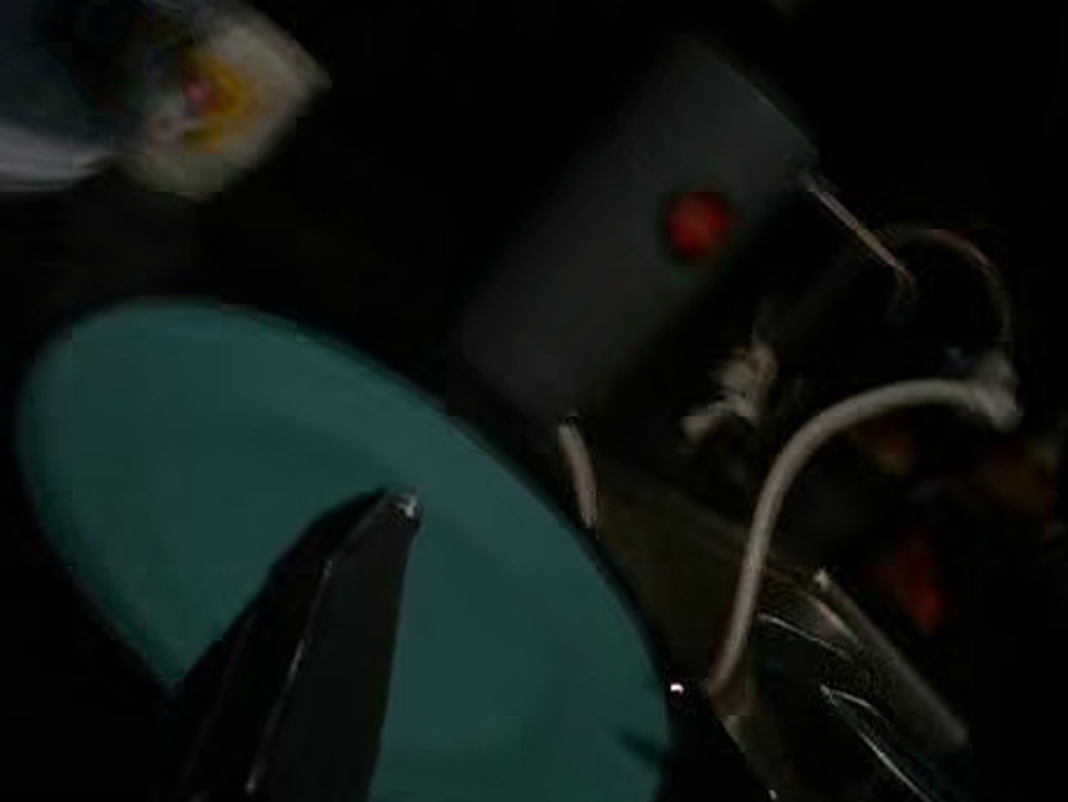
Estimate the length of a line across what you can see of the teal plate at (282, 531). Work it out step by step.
Real size ≈ 21.4 cm
Endpoints: (32, 368), (661, 778)
Size in pixels = √((661 - 32)² + (778 - 368)²) = 751 px
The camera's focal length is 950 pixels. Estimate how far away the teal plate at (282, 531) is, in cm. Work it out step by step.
Distance from the camera = focal length · real size / size in pixels = 950 · 21.4 / 751 = 27.1 cm
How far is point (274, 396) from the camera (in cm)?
33.9
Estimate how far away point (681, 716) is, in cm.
40.3
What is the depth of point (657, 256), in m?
0.57
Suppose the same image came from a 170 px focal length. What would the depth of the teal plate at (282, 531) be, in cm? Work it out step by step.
Distance from the camera = focal length · real size / size in pixels = 170 · 21.4 / 751 = 4.8 cm
